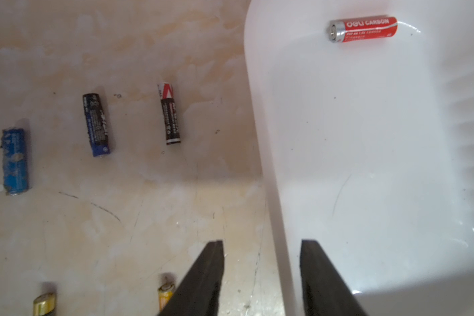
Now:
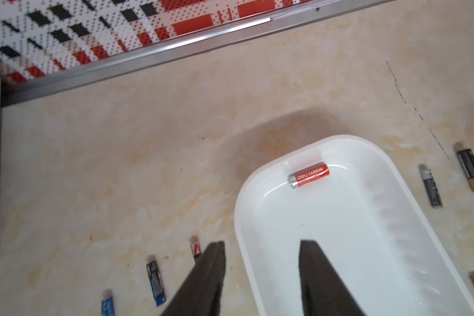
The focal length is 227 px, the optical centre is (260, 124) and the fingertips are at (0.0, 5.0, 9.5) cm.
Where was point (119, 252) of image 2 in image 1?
[42, 72]
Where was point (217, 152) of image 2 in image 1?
out of view
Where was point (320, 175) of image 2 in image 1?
[380, 32]
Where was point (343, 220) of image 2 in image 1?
[395, 103]
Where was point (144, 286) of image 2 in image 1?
[77, 128]
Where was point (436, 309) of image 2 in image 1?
out of view
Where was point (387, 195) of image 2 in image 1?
out of view
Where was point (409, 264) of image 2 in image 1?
[473, 180]
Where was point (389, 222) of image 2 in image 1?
[464, 121]
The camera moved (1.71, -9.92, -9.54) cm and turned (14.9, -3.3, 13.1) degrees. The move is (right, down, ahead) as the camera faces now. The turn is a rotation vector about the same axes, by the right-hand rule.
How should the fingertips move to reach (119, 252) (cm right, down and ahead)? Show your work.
Same point in image 1: (42, 72)
Lens distortion: small, but non-square pixels can throw off triangulation
Estimated depth ≈ 27.4 cm
Right of the camera ≈ -17.1 cm
Down from the camera ≈ 14.5 cm
Offset = (right, down, depth) - fingertips = (-17.1, 14.5, 27.4) - (0.0, 5.0, 9.5) = (-17.1, 9.5, 17.9) cm
Is that point where the fingertips would close? no
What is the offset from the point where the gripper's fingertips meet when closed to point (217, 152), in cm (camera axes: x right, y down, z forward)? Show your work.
Same point in image 1: out of view, so can't triangulate
Estimated depth ≈ 30.9 cm
Right of the camera ≈ -5.9 cm
Down from the camera ≈ 3.5 cm
Offset = (right, down, depth) - fingertips = (-5.9, 3.5, 30.9) - (0.0, 5.0, 9.5) = (-5.9, -1.5, 21.4) cm
Is that point where the fingertips would close? no
